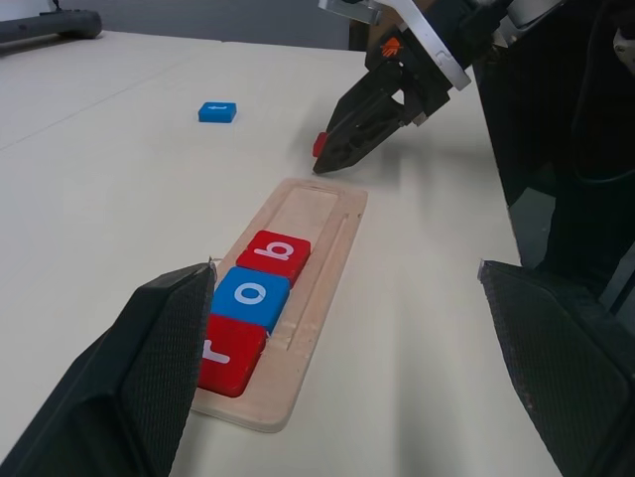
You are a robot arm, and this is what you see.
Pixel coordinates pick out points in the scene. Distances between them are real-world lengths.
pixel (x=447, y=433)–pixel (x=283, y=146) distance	274 millimeters
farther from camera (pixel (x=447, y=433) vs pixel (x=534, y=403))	Pixel (x=447, y=433)
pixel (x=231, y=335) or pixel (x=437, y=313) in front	Pixel (x=231, y=335)
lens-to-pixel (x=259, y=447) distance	147 millimeters
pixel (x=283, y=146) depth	360 millimeters
